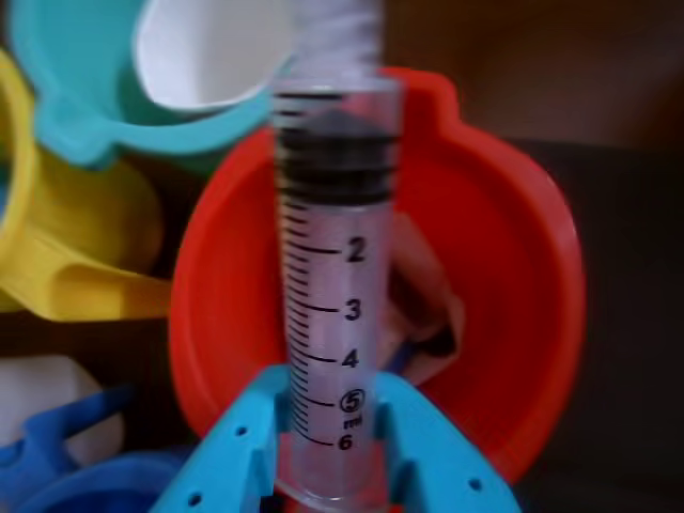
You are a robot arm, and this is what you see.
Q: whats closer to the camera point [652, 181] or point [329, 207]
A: Point [329, 207].
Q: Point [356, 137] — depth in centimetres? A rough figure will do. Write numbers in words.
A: Eight centimetres.
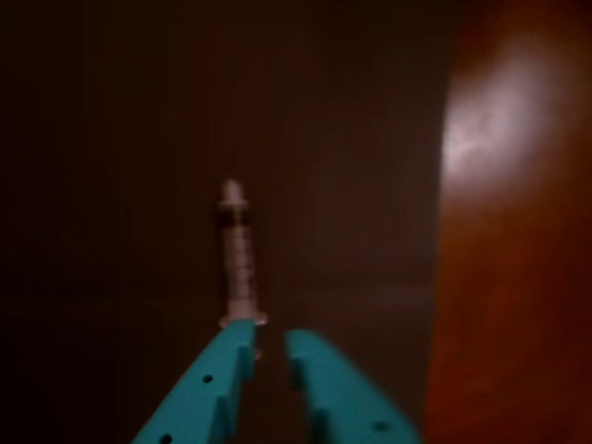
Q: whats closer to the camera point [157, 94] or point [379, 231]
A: Point [157, 94].
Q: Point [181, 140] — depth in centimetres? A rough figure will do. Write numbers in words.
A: Fifteen centimetres.
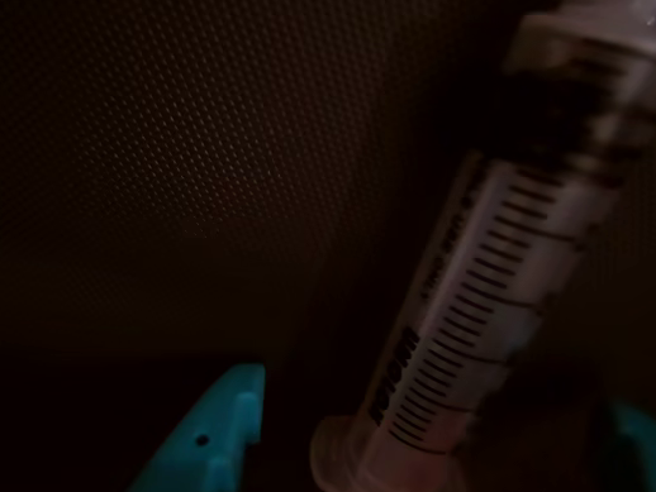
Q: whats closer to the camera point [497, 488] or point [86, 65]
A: Point [86, 65].
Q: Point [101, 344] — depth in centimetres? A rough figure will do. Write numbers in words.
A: Eleven centimetres.
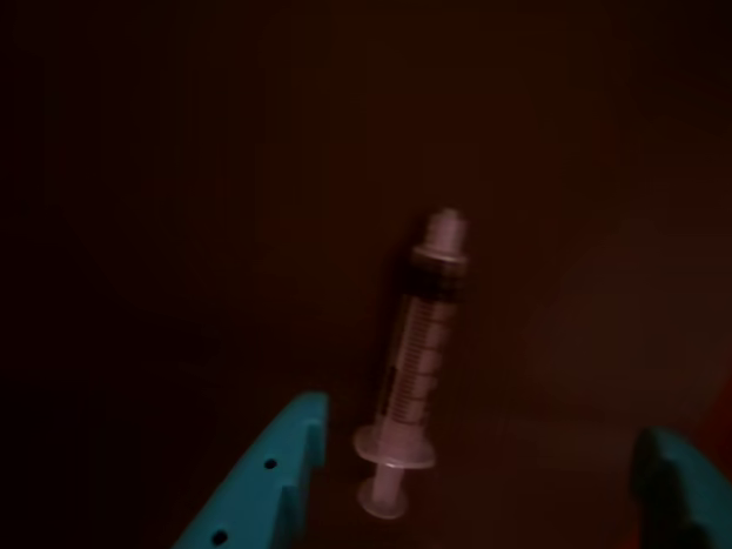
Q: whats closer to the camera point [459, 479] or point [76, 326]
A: Point [76, 326].
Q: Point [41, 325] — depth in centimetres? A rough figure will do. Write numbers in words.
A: Fourteen centimetres.
